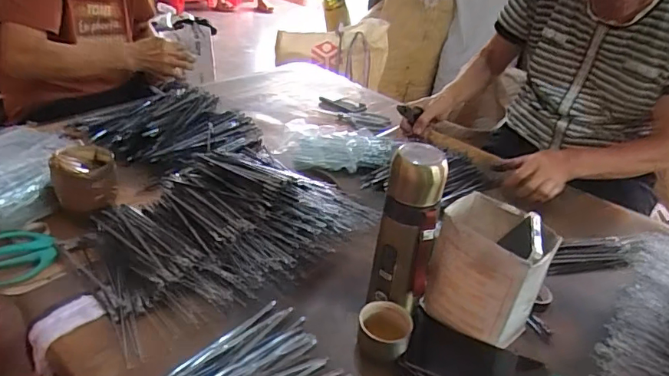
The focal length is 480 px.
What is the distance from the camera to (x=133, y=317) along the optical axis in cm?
59.4

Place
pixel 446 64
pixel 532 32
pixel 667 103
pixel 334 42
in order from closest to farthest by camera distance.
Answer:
pixel 667 103, pixel 532 32, pixel 334 42, pixel 446 64

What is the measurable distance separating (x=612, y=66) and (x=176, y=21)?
186.6 cm

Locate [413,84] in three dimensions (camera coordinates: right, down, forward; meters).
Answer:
(0.439, -0.570, 2.675)

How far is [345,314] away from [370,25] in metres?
1.39

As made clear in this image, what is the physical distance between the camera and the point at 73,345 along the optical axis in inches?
22.25

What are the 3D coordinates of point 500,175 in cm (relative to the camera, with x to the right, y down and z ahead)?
(32.1, -2.4, 93.6)

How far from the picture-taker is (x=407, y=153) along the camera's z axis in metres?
0.55

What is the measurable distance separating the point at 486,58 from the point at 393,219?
0.76 m

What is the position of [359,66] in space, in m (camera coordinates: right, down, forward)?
(0.094, -0.456, 1.816)

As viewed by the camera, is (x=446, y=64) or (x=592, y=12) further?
(x=446, y=64)

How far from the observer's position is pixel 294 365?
1.849 feet

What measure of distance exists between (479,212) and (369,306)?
7.30 inches

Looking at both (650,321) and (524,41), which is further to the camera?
(524,41)

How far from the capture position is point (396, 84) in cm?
262.4

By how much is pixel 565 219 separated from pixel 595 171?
5.32 inches

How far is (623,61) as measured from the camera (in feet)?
3.28

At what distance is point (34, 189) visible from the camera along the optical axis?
72.0 centimetres

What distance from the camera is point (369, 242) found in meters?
0.79

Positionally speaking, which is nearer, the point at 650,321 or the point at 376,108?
the point at 650,321

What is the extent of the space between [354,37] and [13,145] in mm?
1207

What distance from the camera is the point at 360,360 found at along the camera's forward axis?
0.58m

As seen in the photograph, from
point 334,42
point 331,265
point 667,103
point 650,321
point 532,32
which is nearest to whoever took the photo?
point 650,321
